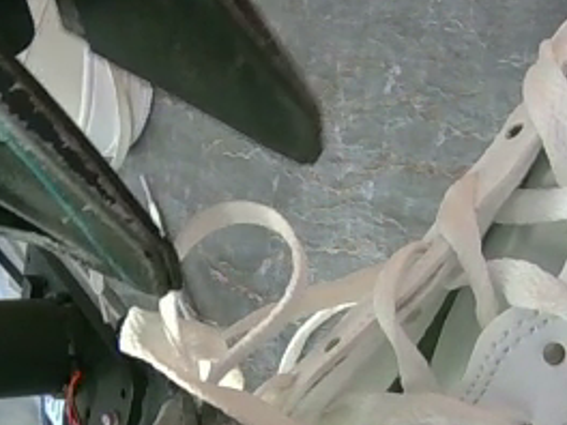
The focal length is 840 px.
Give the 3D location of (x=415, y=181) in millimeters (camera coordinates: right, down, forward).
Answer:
(44, -10, 288)

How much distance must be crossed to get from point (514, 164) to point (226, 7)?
5.7cm

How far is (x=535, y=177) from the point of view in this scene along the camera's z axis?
0.511 feet

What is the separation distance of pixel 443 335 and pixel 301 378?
0.029m

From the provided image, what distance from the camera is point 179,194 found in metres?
0.427

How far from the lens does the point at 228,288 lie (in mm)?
386

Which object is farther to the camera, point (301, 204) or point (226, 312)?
point (226, 312)

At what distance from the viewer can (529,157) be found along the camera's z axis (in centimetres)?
15.3

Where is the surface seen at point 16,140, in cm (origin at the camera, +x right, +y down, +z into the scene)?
(-4.1, -1.1, 12.9)

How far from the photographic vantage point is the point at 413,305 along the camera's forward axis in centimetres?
15.6

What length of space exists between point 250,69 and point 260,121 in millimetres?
11

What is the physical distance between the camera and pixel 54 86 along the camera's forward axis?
427 millimetres

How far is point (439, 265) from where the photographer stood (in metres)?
0.155

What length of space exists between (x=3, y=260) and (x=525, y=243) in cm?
50.7

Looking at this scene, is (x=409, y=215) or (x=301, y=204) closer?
(x=409, y=215)

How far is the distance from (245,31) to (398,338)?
6.1cm

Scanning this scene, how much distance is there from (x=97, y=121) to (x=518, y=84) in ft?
0.815

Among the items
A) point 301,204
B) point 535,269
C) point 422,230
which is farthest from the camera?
point 301,204

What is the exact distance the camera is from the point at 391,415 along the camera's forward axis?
15.1cm

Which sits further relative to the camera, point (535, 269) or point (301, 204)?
point (301, 204)

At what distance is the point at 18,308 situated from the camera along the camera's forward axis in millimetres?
502

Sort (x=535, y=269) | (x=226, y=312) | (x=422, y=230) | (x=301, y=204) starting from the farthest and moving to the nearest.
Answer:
(x=226, y=312)
(x=301, y=204)
(x=422, y=230)
(x=535, y=269)

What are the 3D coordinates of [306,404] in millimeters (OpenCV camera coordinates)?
(4, 37, 160)
